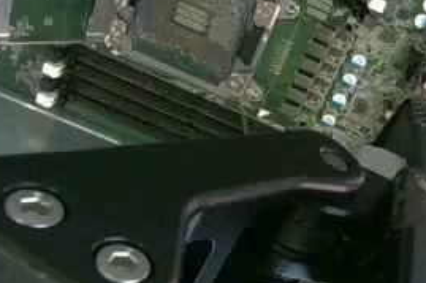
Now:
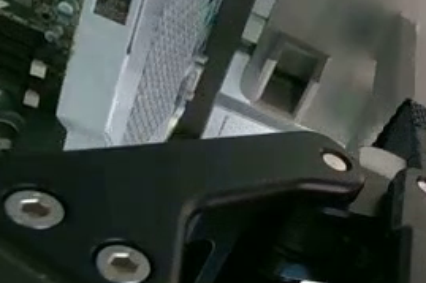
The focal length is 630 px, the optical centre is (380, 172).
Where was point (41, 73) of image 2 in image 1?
hidden
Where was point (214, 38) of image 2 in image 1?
out of view
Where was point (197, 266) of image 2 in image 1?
on the gripper
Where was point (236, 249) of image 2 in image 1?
on the gripper
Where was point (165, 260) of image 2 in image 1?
on the gripper
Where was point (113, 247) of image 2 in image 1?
on the gripper
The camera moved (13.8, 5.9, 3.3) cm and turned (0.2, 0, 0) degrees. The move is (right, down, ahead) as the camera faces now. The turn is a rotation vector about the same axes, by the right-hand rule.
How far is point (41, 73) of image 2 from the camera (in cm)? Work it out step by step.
Match in image 1: hidden, so can't triangulate
Depth: about 34.3 cm
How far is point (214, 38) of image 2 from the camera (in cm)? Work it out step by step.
Match in image 1: out of view, so can't triangulate
Depth: about 34.6 cm
